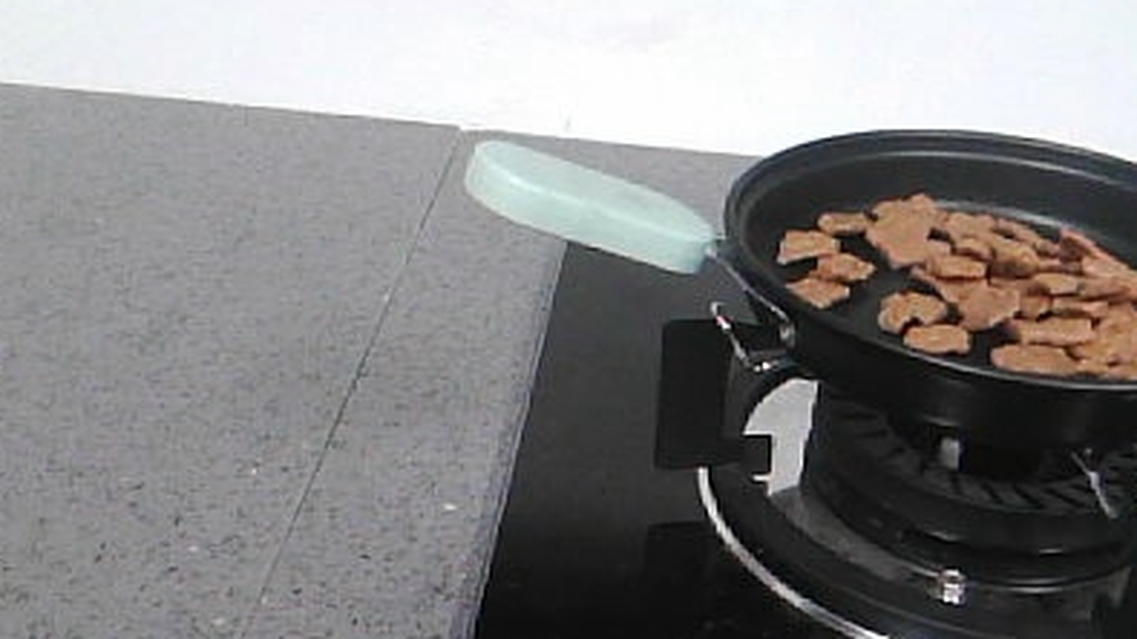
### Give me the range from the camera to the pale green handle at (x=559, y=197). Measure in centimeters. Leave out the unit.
33.3

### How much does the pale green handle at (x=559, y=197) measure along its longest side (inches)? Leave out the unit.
2.5

